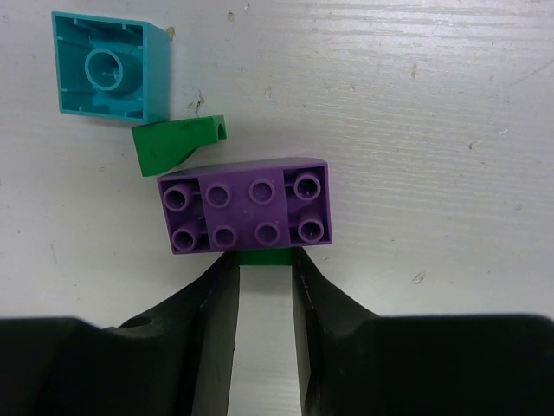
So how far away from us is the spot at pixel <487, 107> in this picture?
about 12.7 centimetres
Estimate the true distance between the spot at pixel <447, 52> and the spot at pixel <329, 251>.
about 8.9 centimetres
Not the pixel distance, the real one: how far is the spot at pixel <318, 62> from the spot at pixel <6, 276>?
about 17.8 centimetres
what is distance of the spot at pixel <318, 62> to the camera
about 12.7 centimetres
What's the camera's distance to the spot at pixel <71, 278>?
about 16.6 centimetres
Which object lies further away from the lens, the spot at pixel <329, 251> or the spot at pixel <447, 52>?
the spot at pixel <329, 251>
